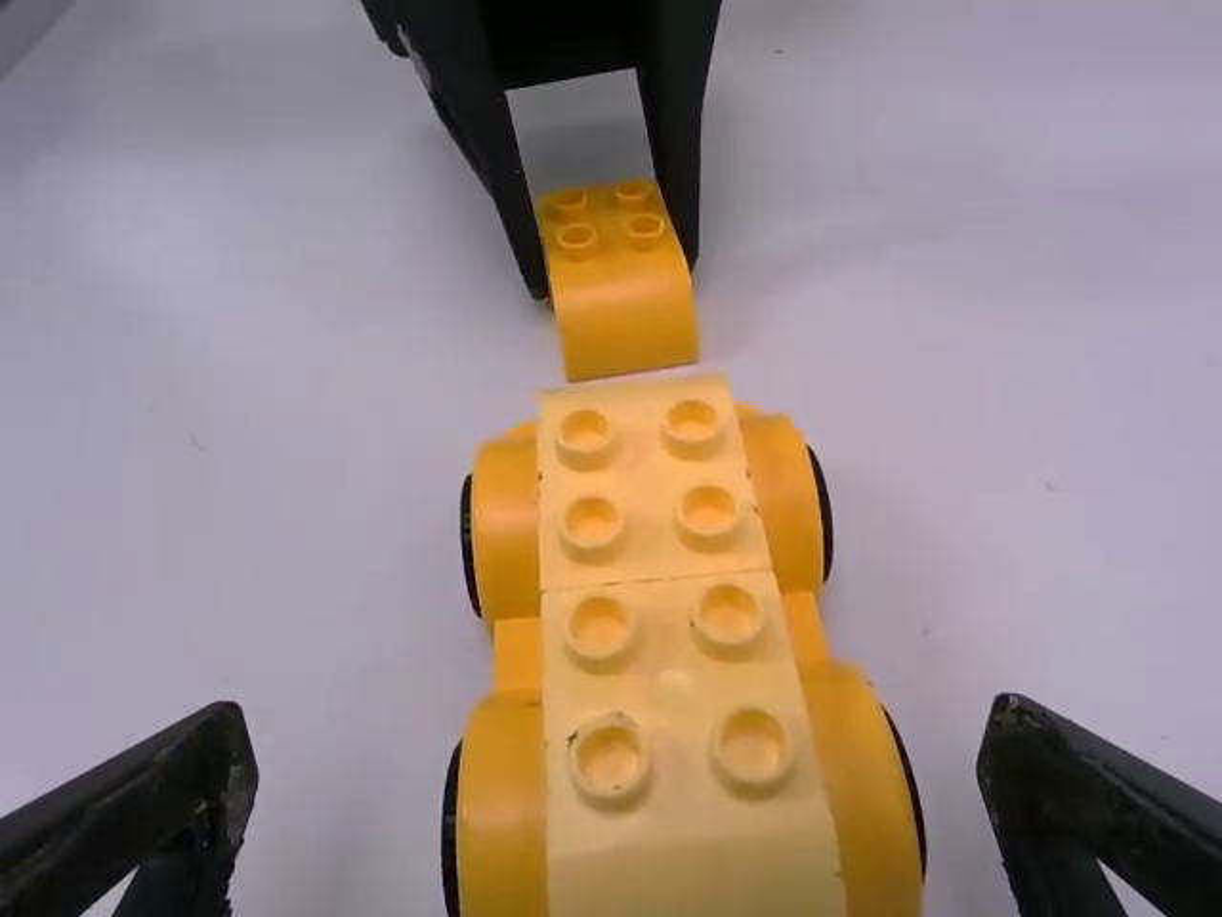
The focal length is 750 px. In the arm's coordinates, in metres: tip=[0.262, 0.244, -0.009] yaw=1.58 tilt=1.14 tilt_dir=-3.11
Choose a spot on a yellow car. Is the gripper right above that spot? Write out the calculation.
Yellow car: pixel (650, 467)
Spot straight below the gripper: (618, 742)
Gap right in the picture ≈ 0.005 m
Gap up in the picture ≈ 0.038 m
Picture right, in the arm's axes = (cos(yaw), sin(yaw)) = (cos(1.58), sin(1.58)) = (-0.009, 1.000)
Picture up, in the arm's axes = (-sin(yaw), cos(yaw)) = (-1.000, -0.009)
Move = gap right × picture right + gap up × picture up = 0.005 × (-0.009, 1.000) + 0.038 × (-1.000, -0.009) = (-0.038, 0.005) m
New position = tip + move = (0.262, 0.244) + (-0.038, 0.005) = (0.224, 0.249) m
Length of the move = √((-0.038)² + 0.005²) = 0.038 m
Lined up (within 0.02 m)? 0.038 ≥ 0.02, so no
